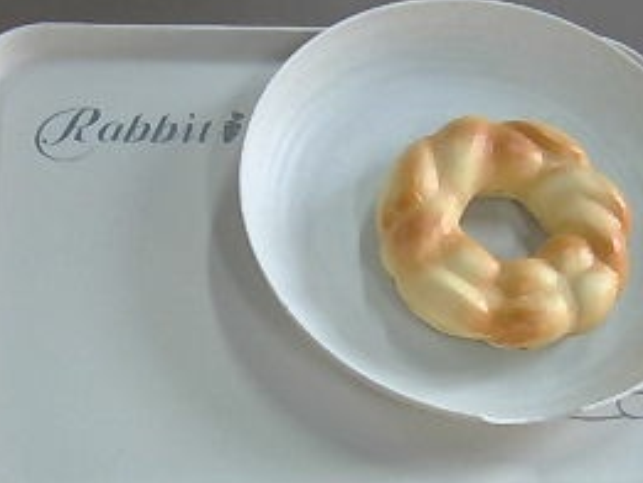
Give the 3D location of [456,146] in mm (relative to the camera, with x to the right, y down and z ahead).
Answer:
(55, -38, 472)

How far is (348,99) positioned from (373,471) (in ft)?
0.556

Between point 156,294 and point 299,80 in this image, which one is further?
point 299,80

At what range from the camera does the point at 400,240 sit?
0.449 meters

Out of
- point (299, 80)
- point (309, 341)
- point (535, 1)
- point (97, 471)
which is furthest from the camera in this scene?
point (535, 1)

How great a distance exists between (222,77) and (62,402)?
16.9cm

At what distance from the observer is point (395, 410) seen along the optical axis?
43.7cm

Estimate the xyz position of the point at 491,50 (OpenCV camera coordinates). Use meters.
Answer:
(0.076, -0.085, 0.522)

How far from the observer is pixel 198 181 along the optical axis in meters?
0.487

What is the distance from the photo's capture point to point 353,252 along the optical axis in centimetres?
47.1

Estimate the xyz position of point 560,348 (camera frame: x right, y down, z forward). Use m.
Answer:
(0.095, 0.043, 0.453)

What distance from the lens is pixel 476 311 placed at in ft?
1.429

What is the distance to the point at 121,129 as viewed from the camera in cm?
49.7

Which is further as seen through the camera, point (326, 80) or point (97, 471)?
point (326, 80)

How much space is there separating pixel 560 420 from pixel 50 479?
195 millimetres

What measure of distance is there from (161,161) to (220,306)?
0.075 metres

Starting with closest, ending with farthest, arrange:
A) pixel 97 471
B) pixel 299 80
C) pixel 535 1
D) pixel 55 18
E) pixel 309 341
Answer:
pixel 97 471
pixel 309 341
pixel 299 80
pixel 55 18
pixel 535 1

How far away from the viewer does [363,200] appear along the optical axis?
1.594 feet

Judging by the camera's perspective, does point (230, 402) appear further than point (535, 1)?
No

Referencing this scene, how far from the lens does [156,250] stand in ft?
1.532

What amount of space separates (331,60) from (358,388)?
147mm

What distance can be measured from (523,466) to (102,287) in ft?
0.587

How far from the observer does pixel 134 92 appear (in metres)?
0.508
